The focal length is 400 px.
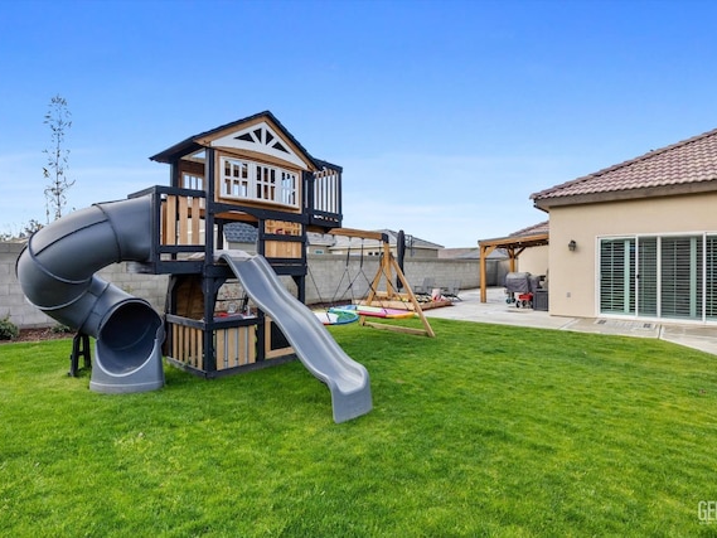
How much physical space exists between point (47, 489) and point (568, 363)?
6167 mm

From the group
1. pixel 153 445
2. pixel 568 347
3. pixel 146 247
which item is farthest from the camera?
pixel 568 347

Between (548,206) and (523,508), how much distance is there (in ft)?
33.7

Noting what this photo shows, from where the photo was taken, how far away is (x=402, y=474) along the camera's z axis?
2.78 meters

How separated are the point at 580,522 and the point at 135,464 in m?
2.90

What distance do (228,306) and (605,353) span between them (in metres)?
8.14

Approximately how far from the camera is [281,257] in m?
6.22

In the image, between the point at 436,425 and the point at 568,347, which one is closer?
the point at 436,425

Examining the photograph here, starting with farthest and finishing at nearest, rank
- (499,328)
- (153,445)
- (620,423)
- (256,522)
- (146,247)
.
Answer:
(499,328) → (146,247) → (620,423) → (153,445) → (256,522)

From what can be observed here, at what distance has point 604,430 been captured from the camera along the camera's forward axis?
3602 millimetres

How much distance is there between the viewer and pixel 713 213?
361 inches

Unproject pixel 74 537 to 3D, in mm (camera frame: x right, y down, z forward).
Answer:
(-1470, 1389, 2023)

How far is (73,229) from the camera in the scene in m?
4.29

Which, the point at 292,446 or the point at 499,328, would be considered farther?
the point at 499,328

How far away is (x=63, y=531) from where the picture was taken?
81.3 inches

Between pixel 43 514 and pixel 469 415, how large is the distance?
10.8ft

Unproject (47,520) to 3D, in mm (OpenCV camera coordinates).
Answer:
(-1715, 1386, 2144)

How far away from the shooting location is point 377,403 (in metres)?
4.21

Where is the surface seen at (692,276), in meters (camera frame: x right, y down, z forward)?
(7.57, 0.17, 9.41)

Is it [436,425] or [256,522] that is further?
[436,425]

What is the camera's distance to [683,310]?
376 inches

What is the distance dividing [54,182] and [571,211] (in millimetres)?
13928

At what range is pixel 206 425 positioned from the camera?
3.57 meters
